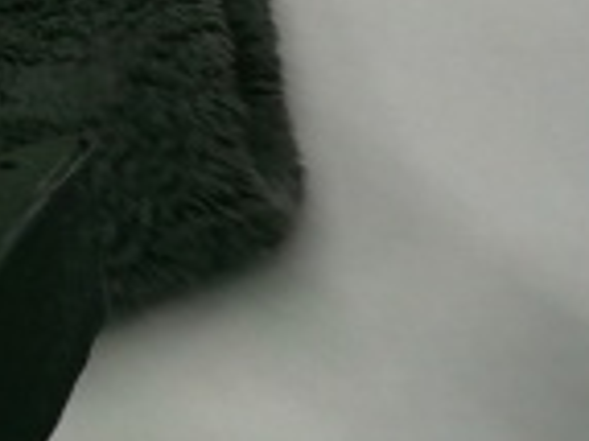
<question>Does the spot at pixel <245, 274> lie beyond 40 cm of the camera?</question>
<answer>No</answer>
